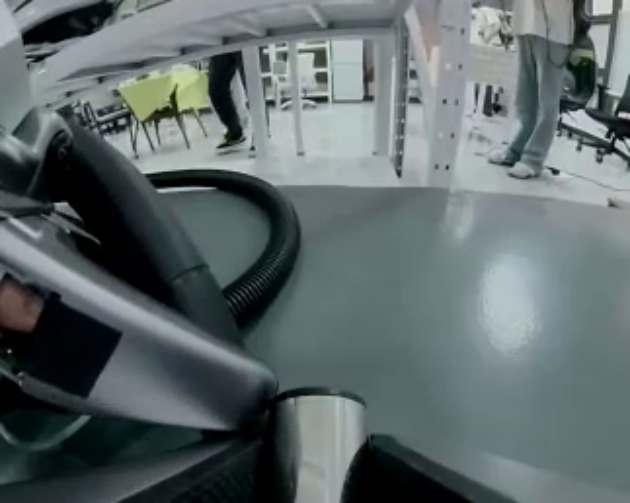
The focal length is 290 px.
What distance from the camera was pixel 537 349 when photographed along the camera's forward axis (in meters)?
0.218

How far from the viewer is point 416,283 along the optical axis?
30.5 centimetres

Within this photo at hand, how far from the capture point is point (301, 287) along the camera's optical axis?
31.2cm

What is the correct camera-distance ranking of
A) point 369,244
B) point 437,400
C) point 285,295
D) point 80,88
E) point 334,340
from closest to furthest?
point 437,400 < point 334,340 < point 285,295 < point 369,244 < point 80,88

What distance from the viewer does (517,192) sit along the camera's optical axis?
54.98 inches

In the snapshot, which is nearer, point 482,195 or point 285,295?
point 285,295

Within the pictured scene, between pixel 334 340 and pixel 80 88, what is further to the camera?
pixel 80 88

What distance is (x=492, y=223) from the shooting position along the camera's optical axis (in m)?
0.406

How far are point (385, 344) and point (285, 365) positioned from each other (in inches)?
3.46

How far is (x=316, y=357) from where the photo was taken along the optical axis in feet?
0.774

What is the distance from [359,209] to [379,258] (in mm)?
131

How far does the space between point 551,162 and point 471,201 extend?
2.311m

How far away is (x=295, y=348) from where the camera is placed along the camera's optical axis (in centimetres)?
24.6

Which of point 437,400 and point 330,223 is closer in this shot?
point 437,400

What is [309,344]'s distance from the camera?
248mm

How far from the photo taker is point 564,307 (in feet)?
0.838

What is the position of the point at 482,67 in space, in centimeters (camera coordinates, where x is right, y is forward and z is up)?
(137.0, 207.7, 156.3)

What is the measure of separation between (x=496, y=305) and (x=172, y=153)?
2.778 meters

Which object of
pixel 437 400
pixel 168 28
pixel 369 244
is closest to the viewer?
pixel 437 400

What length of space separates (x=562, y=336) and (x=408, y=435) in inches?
7.45

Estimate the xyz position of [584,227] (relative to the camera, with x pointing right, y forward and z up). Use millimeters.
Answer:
(448, 391, 53)

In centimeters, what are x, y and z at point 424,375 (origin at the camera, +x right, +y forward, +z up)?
(8.8, 21.3, -9.8)

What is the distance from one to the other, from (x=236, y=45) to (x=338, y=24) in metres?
0.352
